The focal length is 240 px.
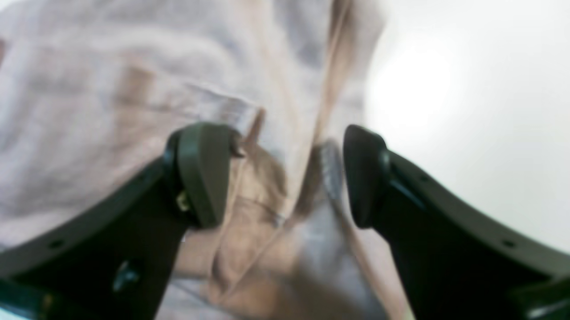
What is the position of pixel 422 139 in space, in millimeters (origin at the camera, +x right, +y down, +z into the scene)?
(70, -11, 124)

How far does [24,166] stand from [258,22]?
0.402 ft

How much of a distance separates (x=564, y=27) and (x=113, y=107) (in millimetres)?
238

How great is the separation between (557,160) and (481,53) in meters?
0.070

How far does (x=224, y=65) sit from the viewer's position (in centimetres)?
11.2

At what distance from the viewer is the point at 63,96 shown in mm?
109

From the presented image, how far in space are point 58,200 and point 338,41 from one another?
0.145 meters

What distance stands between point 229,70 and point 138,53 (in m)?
0.043

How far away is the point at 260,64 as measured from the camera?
111 millimetres

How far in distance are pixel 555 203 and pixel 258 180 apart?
0.510ft

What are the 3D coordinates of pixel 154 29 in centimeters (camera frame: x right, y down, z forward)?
(-6.1, -6.1, 11.4)

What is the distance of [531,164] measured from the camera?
0.126 meters

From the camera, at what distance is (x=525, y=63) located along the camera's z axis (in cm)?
12.8

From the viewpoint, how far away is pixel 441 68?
0.126 metres

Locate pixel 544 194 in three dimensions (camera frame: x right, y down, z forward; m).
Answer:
(0.135, 0.018, 0.125)

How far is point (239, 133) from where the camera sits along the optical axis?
0.107 meters

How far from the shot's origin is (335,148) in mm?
109

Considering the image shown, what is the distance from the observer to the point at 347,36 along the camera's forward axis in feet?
0.371
